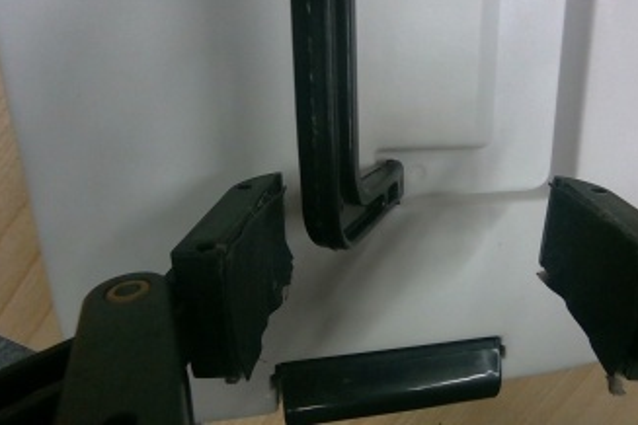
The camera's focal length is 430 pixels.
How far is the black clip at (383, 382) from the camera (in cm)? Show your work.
Real size ≈ 6.7 cm
Edges: (282, 395), (500, 368)
Size in pixels = √((500 - 282)² + (395 - 368)²) = 220 px
Distance from the camera = focal length × real size / size in pixels = 430 × 6.7 / 220 = 13.1 cm
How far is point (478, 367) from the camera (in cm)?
13.1
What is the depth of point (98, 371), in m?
0.05
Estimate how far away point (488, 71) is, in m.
0.12
